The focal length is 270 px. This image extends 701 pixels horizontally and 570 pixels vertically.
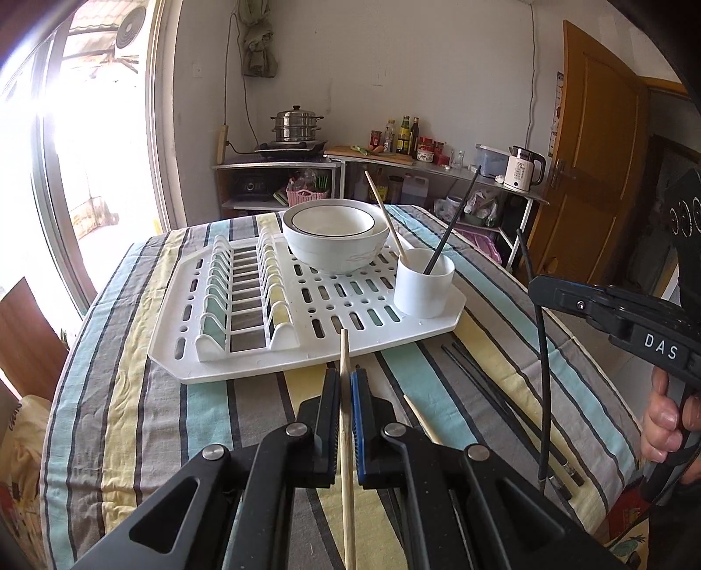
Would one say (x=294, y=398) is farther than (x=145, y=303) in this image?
No

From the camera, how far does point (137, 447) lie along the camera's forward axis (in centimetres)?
16.7

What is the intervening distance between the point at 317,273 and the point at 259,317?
0.118 metres

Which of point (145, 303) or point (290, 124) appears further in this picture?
point (290, 124)

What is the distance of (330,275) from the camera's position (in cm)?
38.7

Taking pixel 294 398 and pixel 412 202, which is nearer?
pixel 294 398

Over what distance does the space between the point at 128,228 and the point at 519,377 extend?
2.009 meters

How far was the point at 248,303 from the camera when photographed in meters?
0.326

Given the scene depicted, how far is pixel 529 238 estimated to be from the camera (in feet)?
4.230

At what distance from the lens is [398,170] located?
147.9 centimetres

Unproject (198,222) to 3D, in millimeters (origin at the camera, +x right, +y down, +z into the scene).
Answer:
(-827, -471, 1285)

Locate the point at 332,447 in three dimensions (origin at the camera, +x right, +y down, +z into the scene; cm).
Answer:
(-0.5, 4.4, 7.6)

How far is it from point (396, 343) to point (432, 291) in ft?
0.234

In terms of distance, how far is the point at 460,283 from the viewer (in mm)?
406

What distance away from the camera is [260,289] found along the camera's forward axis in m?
0.345

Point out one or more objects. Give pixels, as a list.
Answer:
- wooden chopstick (344, 355)

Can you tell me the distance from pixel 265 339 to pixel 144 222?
60.73 inches

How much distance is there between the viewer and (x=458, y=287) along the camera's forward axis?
39.6cm
